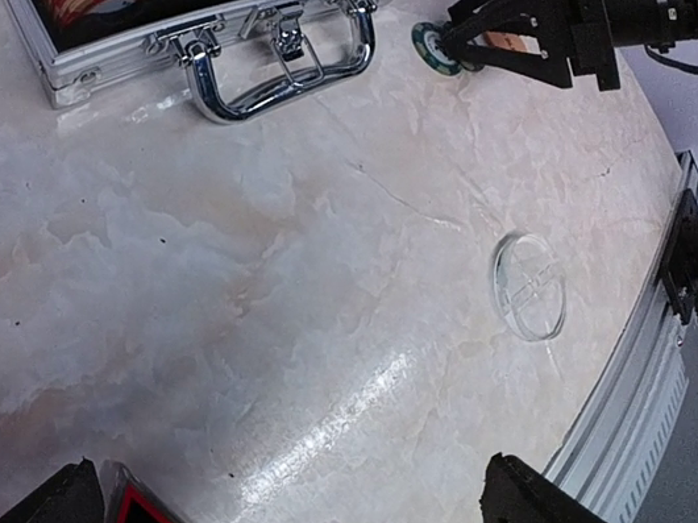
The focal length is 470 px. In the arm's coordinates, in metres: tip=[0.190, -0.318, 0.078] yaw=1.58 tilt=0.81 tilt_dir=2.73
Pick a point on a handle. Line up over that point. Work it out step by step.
Handle: pixel (293, 83)
Going straight down, the gripper lands at: (210, 451)
Offset right in the picture ≈ 0.028 m
Offset up in the picture ≈ 0.151 m
Picture right, in the arm's axes = (cos(yaw), sin(yaw)) = (cos(1.58), sin(1.58)) = (-0.009, 1.000)
Picture up, in the arm's axes = (-sin(yaw), cos(yaw)) = (-1.000, -0.009)
Move = offset right × picture right + offset up × picture up = 0.028 × (-0.009, 1.000) + 0.151 × (-1.000, -0.009) = (-0.151, 0.027) m
Target = tip + move = (0.190, -0.318) + (-0.151, 0.027) = (0.039, -0.291) m
Length of the move = √((-0.151)² + 0.027²) = 0.153 m
Lined up before the move (within 0.02 m)? 0.153 ≥ 0.02, so no
